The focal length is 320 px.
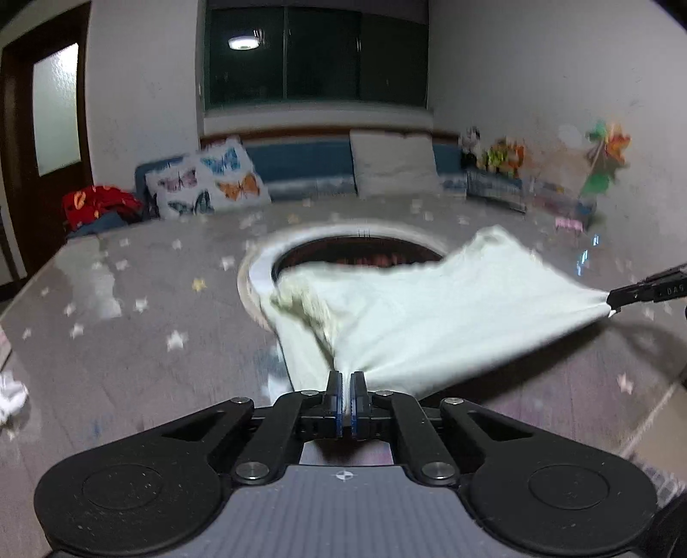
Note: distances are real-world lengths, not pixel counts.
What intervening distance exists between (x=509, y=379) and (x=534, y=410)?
37 mm

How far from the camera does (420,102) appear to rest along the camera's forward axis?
2.59 metres

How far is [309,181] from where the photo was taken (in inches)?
74.27

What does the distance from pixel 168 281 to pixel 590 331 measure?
1.681 ft

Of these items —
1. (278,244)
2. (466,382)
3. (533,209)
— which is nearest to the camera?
(466,382)

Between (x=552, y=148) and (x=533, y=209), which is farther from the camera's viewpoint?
(x=552, y=148)

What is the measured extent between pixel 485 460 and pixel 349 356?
0.15 m

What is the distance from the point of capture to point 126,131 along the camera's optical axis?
1.43 metres

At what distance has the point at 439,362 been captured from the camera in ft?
0.62

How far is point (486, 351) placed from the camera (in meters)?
0.20

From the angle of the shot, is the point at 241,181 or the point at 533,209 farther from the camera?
the point at 241,181

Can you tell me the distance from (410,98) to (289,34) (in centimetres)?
128.0

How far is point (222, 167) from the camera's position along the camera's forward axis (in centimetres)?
151.8

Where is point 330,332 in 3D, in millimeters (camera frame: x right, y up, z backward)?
(-11, -21, -227)

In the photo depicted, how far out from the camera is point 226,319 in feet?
0.98

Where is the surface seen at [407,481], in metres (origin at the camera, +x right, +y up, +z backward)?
(0.012, -0.037, -0.058)

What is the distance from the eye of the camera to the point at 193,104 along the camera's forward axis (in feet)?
5.02

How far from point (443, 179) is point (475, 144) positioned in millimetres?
419

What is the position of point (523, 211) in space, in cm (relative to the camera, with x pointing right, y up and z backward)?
(43.2, 22.2, -67.7)

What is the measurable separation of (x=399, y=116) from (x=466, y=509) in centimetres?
303.2

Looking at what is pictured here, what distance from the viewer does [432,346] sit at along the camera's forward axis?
0.21m

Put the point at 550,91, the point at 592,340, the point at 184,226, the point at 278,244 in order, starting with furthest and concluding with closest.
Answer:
the point at 550,91 → the point at 184,226 → the point at 278,244 → the point at 592,340

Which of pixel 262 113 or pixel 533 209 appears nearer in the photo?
pixel 533 209
